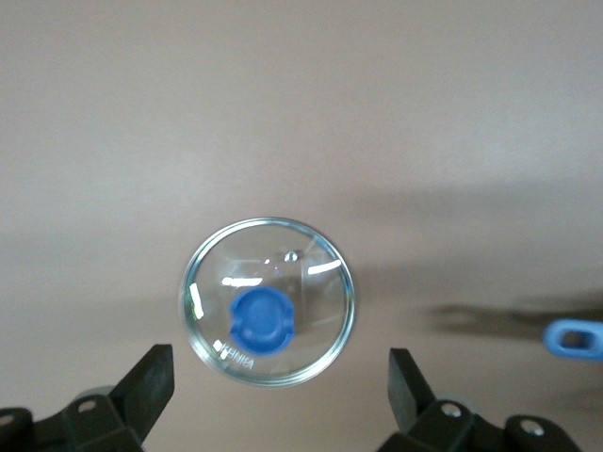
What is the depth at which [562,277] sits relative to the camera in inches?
14.54

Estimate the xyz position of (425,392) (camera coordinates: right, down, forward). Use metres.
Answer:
(0.039, 0.052, 0.117)

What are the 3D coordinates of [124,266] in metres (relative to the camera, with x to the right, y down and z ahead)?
(-0.182, 0.036, 0.367)

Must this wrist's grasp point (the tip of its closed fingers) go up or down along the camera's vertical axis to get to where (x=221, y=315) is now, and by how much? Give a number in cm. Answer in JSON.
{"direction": "down", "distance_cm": 2.5}

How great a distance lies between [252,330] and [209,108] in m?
0.214

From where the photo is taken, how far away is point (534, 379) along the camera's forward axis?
0.380 m

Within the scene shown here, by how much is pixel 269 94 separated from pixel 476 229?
24.4cm

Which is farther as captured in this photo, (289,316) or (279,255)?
(279,255)

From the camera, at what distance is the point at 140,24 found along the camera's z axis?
0.345 metres

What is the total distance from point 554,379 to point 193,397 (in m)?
0.380

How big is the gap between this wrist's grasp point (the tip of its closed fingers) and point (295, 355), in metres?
0.223

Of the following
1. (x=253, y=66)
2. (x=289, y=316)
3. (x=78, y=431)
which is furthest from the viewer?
(x=253, y=66)

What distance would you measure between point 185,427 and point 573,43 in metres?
0.547

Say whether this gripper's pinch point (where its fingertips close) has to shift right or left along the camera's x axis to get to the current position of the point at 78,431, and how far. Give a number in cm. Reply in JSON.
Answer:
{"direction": "left", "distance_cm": 4.7}

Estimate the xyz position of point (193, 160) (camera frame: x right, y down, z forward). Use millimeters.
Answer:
(-109, -68, 357)

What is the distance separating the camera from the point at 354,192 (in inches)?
14.20

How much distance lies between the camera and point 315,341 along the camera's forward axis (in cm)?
37.5

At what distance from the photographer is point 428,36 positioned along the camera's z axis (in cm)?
34.6

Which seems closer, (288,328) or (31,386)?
(288,328)

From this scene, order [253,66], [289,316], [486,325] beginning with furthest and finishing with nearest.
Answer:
1. [486,325]
2. [253,66]
3. [289,316]

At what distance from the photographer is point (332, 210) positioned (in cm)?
36.3

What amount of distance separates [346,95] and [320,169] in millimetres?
74

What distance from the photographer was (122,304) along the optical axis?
1.219 feet

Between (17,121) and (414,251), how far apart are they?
16.16 inches

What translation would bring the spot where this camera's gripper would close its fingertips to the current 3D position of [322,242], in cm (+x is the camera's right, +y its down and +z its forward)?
(2.8, -5.0, 20.0)

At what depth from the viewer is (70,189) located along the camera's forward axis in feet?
1.180
